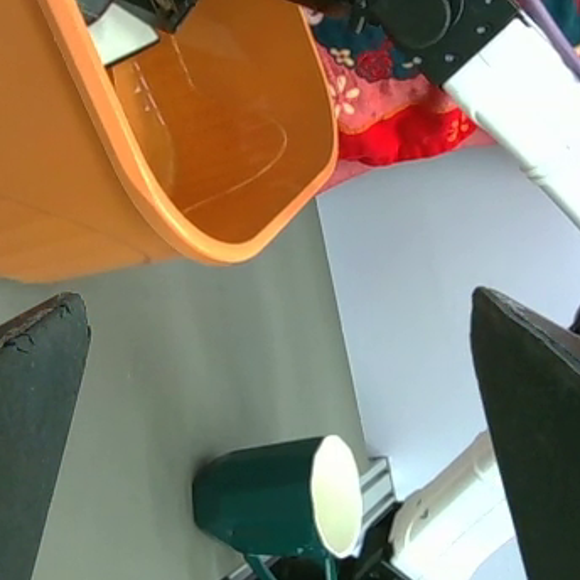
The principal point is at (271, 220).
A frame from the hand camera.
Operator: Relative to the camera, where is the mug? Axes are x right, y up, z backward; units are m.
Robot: [0.011, -0.195, -0.460]
